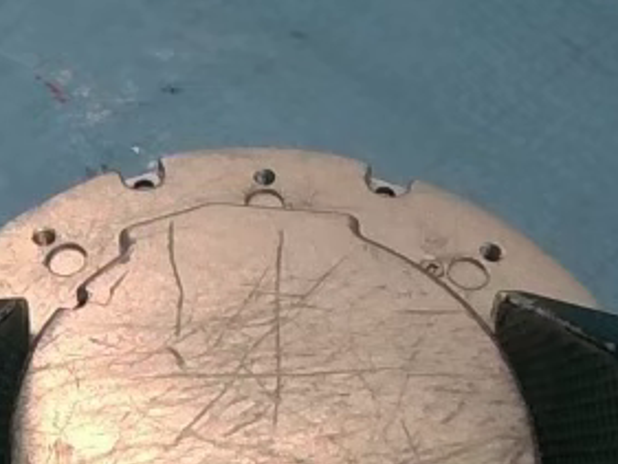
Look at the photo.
1. checking depth order, point 416,161 or point 304,251 nearer the camera?
point 304,251
2. Going by depth from the camera, is the lid seen at 276,447 the nearer one relative to point 429,242? (yes/no)
yes
3. please estimate depth for point 337,330
101 millimeters
4. Compute the depth of point 454,308 in camera coordinates.
105 millimeters
5. how far away is point 238,221 from the camera in this shot
110 millimeters
6. Camera distance of point 232,258?
106 millimeters
7. Estimate how far the lid seen at 276,447 lies from point 416,161 in the physical scene.
100 millimeters
8. Point 454,308 to point 304,251, how far?
19 millimeters
